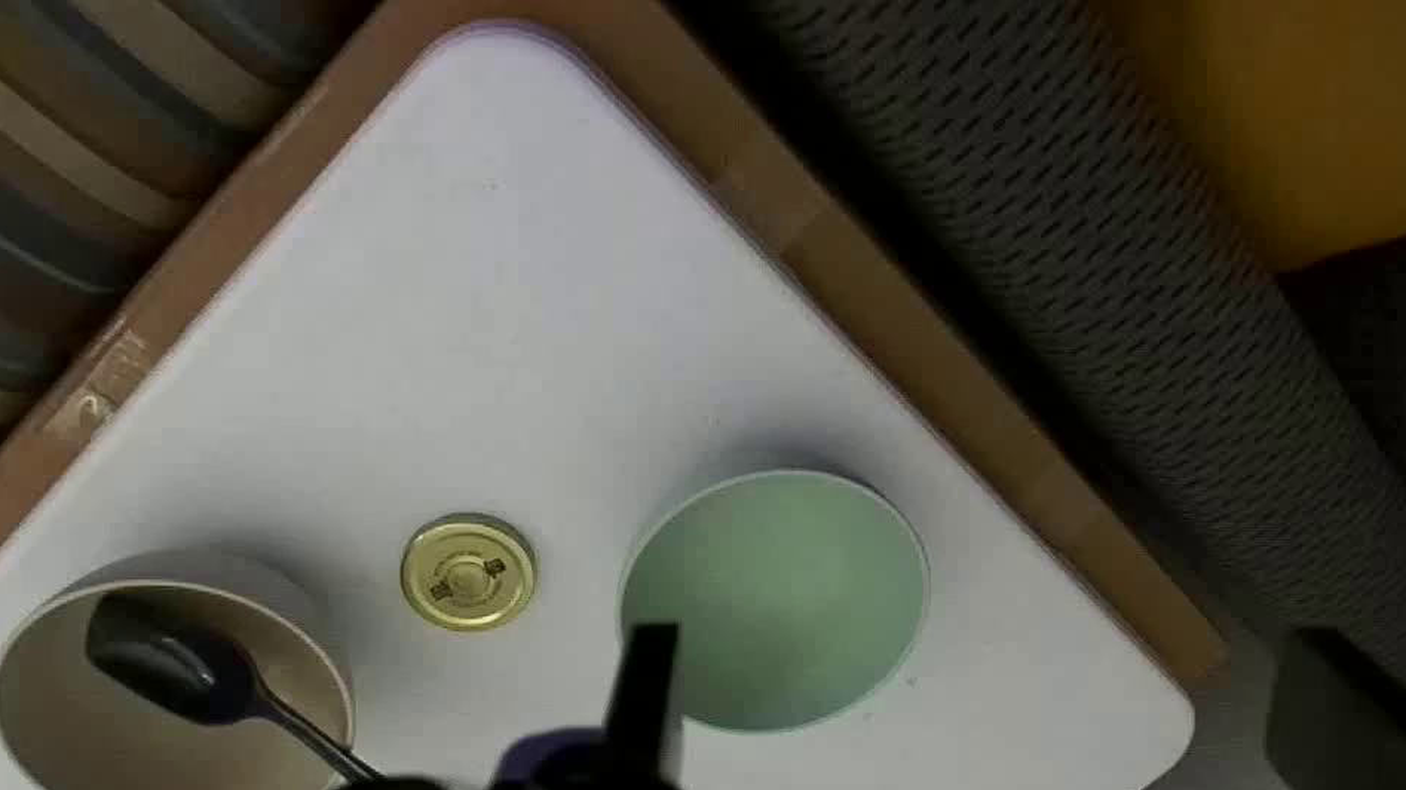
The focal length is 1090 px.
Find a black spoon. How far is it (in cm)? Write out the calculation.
Position in the image: (168, 658)
Endpoints: (91, 620), (342, 746)
Span in the image = sqrt((342 - 91)^2 + (746 - 620)^2) = 281 px
Physical span ≈ 13.2 cm
Distance from the camera = focal length * physical span / span in the image = 1090 * 13.2 / 281 = 51.2 cm
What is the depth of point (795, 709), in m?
0.580
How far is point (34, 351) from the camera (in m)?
0.534
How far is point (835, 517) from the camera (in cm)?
54.9
